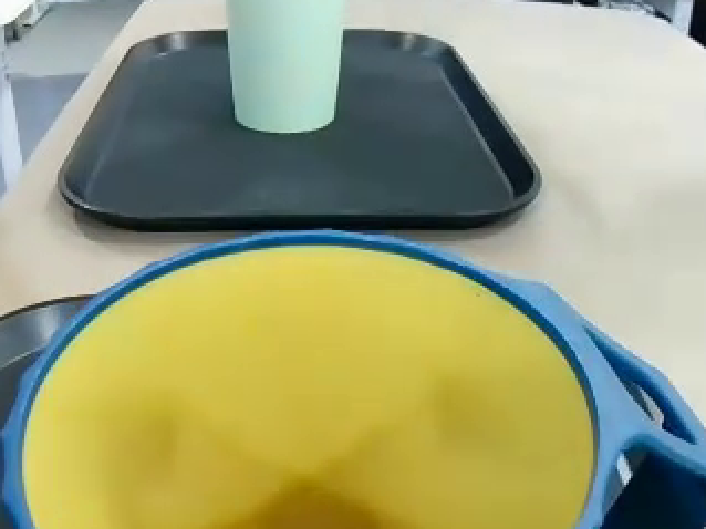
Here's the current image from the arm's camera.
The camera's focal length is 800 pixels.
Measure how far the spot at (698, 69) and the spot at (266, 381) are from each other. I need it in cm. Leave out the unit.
70.2
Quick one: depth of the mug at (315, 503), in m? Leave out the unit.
0.148
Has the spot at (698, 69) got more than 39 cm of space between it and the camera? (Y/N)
Y
